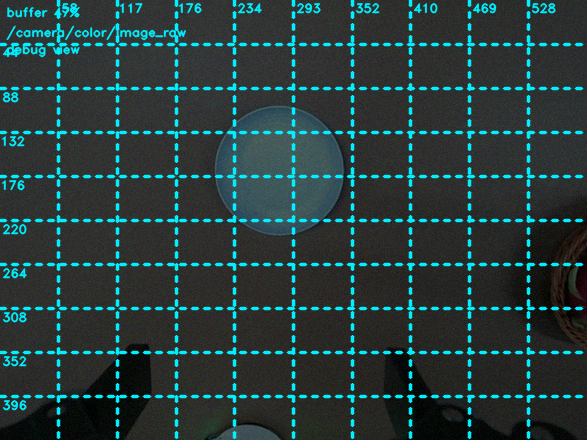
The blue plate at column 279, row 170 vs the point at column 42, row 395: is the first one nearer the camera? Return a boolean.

true

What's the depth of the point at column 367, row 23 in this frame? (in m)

0.590

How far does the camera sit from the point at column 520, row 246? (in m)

0.645

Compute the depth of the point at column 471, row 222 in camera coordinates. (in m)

0.642

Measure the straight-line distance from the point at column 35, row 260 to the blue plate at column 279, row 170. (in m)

0.463

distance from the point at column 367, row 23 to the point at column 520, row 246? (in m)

0.428

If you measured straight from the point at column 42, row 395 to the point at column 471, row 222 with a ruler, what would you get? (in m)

0.842

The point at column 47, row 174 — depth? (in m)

0.664

